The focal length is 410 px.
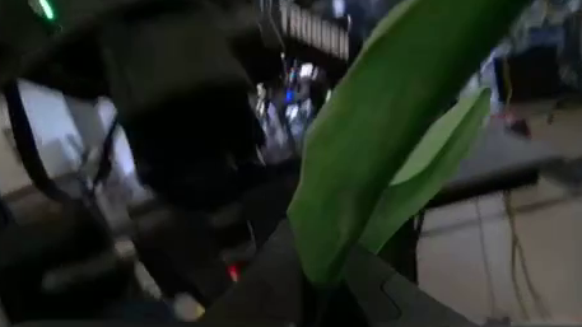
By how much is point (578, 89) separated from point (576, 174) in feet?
5.56

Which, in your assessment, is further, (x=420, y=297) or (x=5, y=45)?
(x=5, y=45)

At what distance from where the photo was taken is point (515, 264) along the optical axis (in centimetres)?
206.5

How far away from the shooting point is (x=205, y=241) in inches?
6.67

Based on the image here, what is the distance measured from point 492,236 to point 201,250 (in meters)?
2.49

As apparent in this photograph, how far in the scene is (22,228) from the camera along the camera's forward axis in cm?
17.7

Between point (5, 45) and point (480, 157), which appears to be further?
point (480, 157)

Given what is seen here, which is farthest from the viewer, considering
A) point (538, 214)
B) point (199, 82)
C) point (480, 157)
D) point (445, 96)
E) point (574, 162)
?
point (574, 162)

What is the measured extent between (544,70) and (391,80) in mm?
4732

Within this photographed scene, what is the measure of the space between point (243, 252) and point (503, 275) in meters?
2.16

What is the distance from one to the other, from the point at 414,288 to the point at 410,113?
0.097ft

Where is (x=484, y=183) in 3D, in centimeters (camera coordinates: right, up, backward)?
(37.1, -3.9, -81.3)

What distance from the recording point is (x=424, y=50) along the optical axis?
6.0cm

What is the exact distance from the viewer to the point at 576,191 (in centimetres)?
252.9

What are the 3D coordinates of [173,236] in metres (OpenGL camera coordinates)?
(-0.048, -0.030, -0.168)

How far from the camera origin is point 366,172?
0.225 feet

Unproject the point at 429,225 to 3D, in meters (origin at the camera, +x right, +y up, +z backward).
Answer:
(0.871, -0.395, -2.652)

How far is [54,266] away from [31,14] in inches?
4.47

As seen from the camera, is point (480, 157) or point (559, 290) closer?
point (480, 157)

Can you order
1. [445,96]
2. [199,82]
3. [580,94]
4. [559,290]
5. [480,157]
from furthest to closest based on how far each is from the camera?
[580,94] > [559,290] > [480,157] > [199,82] > [445,96]

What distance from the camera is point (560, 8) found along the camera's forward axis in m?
3.91

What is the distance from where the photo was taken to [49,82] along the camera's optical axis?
0.19 metres

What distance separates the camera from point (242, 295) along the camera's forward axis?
65mm
